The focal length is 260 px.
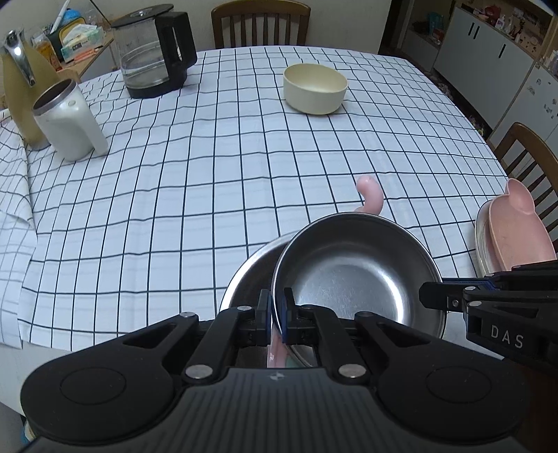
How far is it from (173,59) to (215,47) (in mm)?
873

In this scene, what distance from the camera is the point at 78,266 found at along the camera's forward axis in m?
0.27

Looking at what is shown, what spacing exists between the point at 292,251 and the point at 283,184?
192 mm

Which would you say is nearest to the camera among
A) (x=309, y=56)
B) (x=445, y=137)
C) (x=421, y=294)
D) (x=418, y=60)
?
(x=421, y=294)

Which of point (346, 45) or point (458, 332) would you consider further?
point (346, 45)

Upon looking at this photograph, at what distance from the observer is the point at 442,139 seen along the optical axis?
0.42 m

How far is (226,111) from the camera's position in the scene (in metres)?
0.41

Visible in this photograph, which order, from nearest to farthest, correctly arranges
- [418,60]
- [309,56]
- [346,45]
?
1. [309,56]
2. [346,45]
3. [418,60]

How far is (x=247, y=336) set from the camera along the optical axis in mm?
94

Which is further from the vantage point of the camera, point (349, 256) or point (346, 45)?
point (346, 45)

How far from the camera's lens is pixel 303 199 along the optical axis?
32.9cm

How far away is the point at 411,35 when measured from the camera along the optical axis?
2.04m

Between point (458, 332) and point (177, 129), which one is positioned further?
point (177, 129)

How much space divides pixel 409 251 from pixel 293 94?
1.078 ft

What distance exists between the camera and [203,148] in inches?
14.35

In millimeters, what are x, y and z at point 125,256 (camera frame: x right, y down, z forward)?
(-183, 30, 279)

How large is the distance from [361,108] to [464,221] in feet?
0.92

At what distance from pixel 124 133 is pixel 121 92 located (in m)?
0.18

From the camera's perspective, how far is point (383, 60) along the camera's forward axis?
582 mm

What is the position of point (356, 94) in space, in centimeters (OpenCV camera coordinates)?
(16.3, -28.0, 46.3)

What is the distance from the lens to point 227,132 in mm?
385

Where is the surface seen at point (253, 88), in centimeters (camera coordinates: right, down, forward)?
(-4.5, -27.9, 45.2)

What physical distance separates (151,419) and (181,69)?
0.51m
